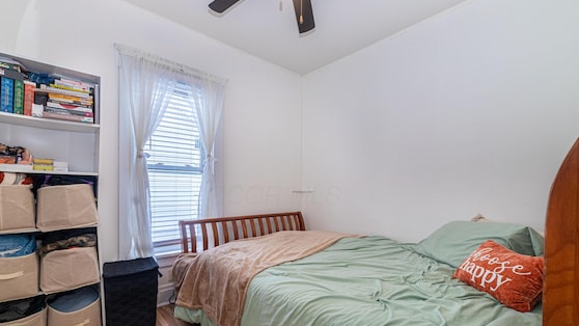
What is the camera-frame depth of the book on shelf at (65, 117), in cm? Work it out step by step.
Opposite edges: (42, 114), (94, 120)
Physical size parallel to the image plane ≈ 35.4 cm
Size in pixels = √((94 - 42)² + (120 - 114)²) = 52 px
Focal length ≈ 250 px
Depth = focal length · physical size / size in pixels = 250 · 35.4 / 52 = 170.2 cm
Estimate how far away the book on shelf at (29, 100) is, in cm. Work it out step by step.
Opposite edges: (29, 81), (28, 115)
Physical size parallel to the image plane ≈ 21.9 cm
Size in pixels = √((29 - 28)² + (115 - 81)²) = 34 px
Depth = focal length · physical size / size in pixels = 250 · 21.9 / 34 = 161.0 cm
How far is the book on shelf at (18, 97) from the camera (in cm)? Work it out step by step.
Opposite edges: (18, 80), (18, 114)
Physical size parallel to the image plane ≈ 21.5 cm
Size in pixels = 114 - 80 = 34 px
Depth = focal length · physical size / size in pixels = 250 · 21.5 / 34 = 158.1 cm
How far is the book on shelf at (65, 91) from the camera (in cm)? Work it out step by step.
Opposite edges: (39, 88), (90, 95)
Physical size parallel to the image plane ≈ 35.6 cm
Size in pixels = √((90 - 39)² + (95 - 88)²) = 51 px
Depth = focal length · physical size / size in pixels = 250 · 35.6 / 51 = 174.5 cm
